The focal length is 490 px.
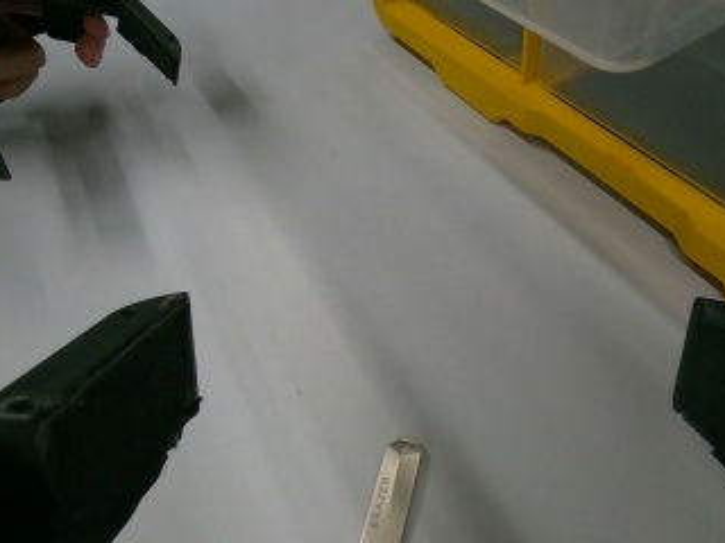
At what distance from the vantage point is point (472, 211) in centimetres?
22.6

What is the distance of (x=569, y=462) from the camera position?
15.5cm

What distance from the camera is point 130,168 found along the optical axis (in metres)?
0.291

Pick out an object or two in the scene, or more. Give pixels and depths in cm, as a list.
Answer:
- thin metal strip [393, 487]: 15.9 cm

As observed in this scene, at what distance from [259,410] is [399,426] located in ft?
0.176

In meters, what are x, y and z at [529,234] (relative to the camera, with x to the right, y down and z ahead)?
(0.073, -0.016, 0.212)

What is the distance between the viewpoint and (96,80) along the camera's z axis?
1.180 feet

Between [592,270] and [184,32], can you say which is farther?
[184,32]

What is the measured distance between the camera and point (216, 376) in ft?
0.652

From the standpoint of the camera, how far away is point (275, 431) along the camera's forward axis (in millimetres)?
180

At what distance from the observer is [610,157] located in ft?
0.652

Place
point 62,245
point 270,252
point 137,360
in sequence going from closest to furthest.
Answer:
point 137,360 → point 270,252 → point 62,245

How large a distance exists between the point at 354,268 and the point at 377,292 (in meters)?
0.017

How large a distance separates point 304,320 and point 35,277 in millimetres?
146

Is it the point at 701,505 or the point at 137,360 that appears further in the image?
the point at 701,505

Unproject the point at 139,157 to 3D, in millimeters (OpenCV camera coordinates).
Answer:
(-131, -68, 296)

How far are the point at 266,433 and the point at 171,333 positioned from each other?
0.114 metres

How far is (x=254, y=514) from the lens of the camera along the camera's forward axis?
16.5 cm
